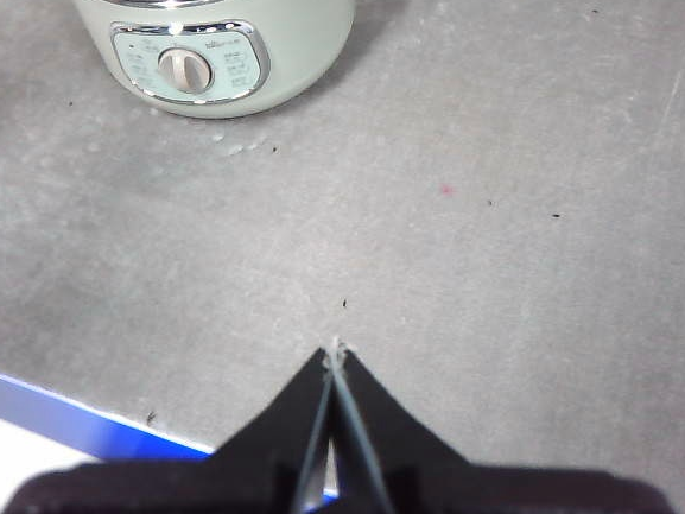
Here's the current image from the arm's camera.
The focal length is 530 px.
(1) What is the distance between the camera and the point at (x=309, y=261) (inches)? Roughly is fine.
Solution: 17 inches
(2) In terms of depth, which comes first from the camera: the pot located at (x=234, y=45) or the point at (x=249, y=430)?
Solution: the point at (x=249, y=430)
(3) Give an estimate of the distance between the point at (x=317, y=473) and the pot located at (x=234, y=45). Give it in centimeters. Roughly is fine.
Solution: 37 centimeters
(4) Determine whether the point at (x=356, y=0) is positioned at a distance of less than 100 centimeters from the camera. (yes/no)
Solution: yes
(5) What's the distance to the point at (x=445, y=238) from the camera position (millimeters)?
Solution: 429 millimeters
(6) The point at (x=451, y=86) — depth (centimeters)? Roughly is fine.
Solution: 50 centimeters
